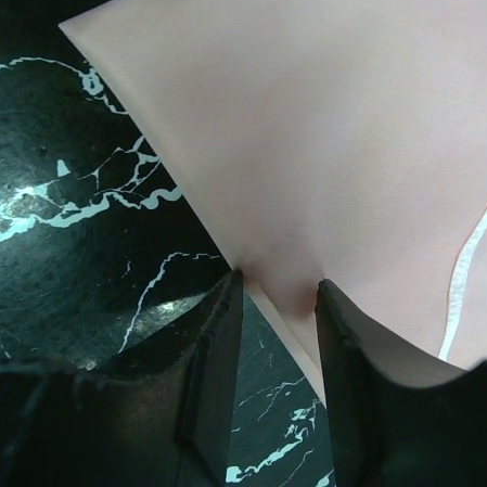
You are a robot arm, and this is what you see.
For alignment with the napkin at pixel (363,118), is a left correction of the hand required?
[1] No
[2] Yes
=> [1]
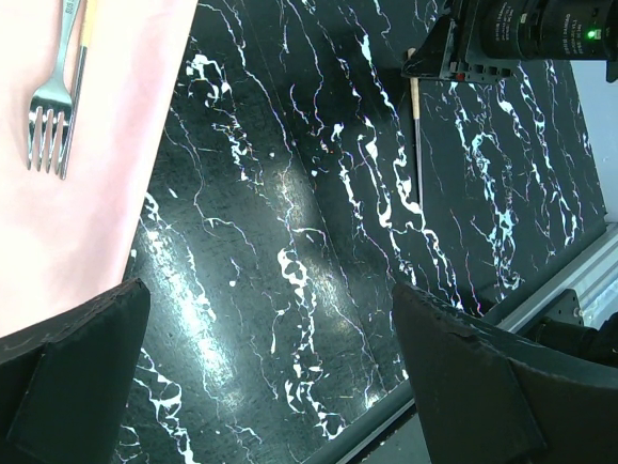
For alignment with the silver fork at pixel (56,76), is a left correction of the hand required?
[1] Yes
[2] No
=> [1]
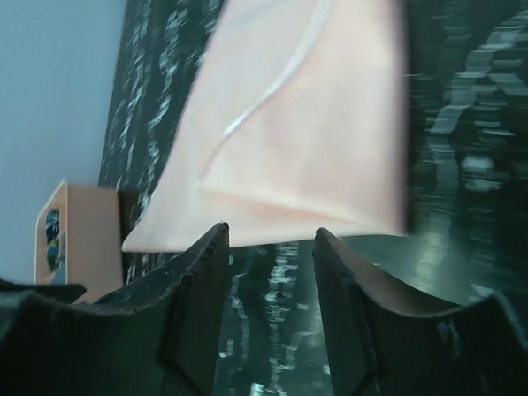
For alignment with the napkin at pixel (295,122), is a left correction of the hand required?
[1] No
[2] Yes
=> [1]
